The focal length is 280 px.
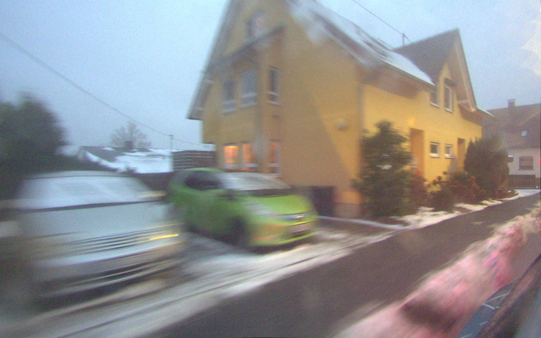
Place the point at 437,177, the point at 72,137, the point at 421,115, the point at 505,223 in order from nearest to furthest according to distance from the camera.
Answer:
1. the point at 505,223
2. the point at 72,137
3. the point at 421,115
4. the point at 437,177

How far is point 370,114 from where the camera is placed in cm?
886

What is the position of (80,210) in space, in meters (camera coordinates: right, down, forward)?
(-2.30, 0.53, 3.45)

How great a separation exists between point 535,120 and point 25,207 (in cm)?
4288

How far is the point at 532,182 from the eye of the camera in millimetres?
22465

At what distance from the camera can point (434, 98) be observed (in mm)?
12783

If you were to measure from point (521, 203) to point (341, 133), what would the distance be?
981cm

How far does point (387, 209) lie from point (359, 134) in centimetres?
228

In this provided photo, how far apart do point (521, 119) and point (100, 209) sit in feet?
139

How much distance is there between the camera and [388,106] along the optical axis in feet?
31.7

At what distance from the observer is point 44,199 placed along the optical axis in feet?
11.8

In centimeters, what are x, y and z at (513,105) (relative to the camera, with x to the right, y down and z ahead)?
(2932, -692, 3329)

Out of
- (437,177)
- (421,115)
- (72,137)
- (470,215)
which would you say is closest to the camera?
(470,215)

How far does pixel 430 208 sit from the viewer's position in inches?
383

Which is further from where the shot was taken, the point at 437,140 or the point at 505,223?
the point at 437,140

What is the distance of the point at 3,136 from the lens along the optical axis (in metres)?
8.35

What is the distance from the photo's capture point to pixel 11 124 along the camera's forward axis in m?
8.30

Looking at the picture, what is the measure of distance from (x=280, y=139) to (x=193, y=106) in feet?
23.3

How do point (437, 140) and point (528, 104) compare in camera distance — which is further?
point (528, 104)

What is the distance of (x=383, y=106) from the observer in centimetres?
947

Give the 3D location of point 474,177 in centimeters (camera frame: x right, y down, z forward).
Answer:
(826, 43, 1114)

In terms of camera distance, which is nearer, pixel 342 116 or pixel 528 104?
pixel 342 116

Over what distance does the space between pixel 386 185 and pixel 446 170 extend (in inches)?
312
